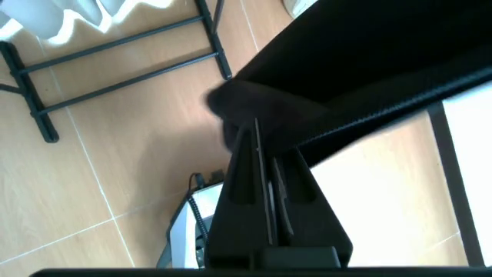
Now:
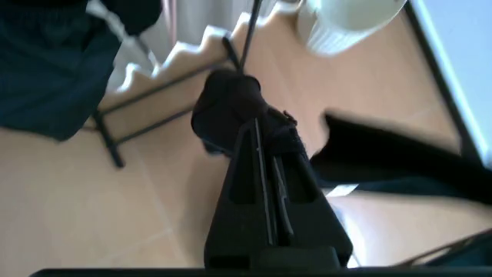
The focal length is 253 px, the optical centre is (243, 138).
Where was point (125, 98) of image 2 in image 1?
[63, 54]
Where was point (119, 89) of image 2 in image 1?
[53, 40]
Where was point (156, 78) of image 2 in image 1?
[106, 33]
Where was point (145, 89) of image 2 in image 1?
[91, 44]
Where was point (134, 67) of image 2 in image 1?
[76, 14]
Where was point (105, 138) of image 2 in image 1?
[33, 103]
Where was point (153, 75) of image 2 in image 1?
[102, 28]
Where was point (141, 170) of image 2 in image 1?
[80, 145]
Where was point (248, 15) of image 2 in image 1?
out of view
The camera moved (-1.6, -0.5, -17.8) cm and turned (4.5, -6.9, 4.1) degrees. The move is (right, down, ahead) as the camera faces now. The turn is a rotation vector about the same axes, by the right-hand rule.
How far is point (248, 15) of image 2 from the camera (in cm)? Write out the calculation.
In image 1: out of view, so can't triangulate
Estimated depth ~ 132.6 cm
